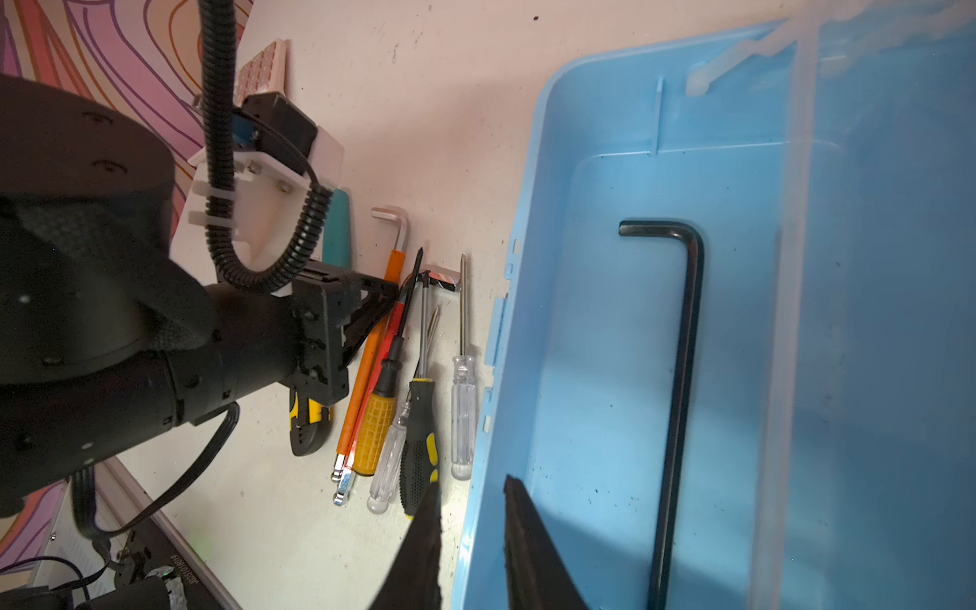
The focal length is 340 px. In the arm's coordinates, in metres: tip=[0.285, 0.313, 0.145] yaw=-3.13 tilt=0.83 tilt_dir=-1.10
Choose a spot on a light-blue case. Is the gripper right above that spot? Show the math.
Light-blue case: pixel (592, 343)
Spot straight below the gripper: (559, 442)
Offset right in the image ≈ 0.024 m
Offset up in the image ≈ 0.054 m
Image right, in the arm's axes = (cos(yaw), sin(yaw)) = (cos(-3.13), sin(-3.13)) = (-1.000, -0.012)
Image up, in the arm's axes = (-sin(yaw), cos(yaw)) = (0.012, -1.000)
Move = offset right × image right + offset up × image up = 0.024 × (-1.000, -0.012) + 0.054 × (0.012, -1.000) = (-0.023, -0.054) m
Target = tip + move = (0.285, 0.313) + (-0.023, -0.054) = (0.262, 0.259) m
Distance to move = √((-0.023)² + (-0.054)²) = 0.059 m
Lined up (within 0.02 m)? 0.059 ≥ 0.02, so no
